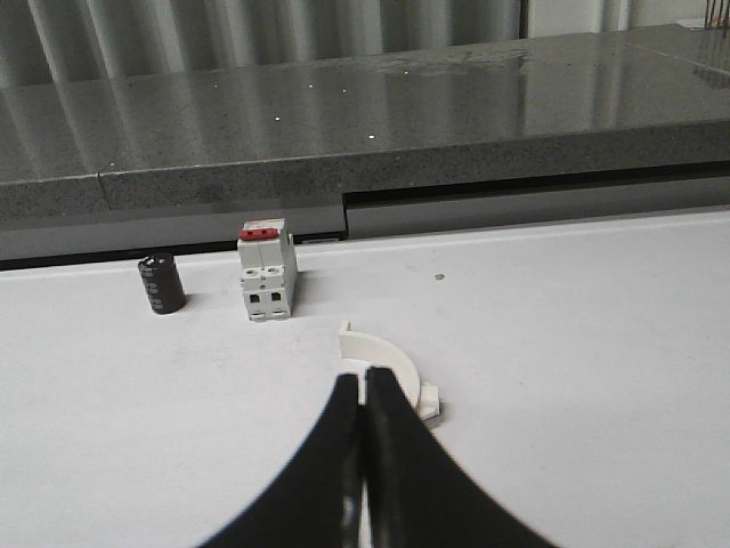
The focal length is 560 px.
* **camera proximity point (x=659, y=376) vs point (x=315, y=521):** point (x=315, y=521)
* **camera depth of point (x=148, y=33):** 1.08 m
* **the clamp halves at (x=395, y=354) z-depth:** 0.39 m
* **depth reading for point (x=467, y=297):** 0.47 m
